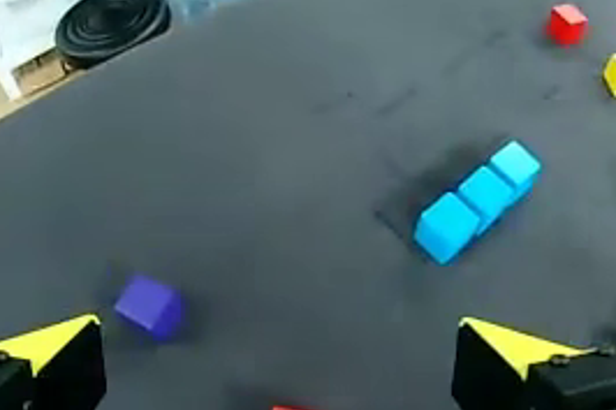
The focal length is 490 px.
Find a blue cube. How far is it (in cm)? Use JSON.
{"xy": [448, 228], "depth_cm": 29.5}
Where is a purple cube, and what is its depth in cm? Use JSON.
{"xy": [149, 304], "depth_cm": 27.9}
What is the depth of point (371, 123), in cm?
39.1
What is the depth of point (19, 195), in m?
0.368
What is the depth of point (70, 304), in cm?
30.8
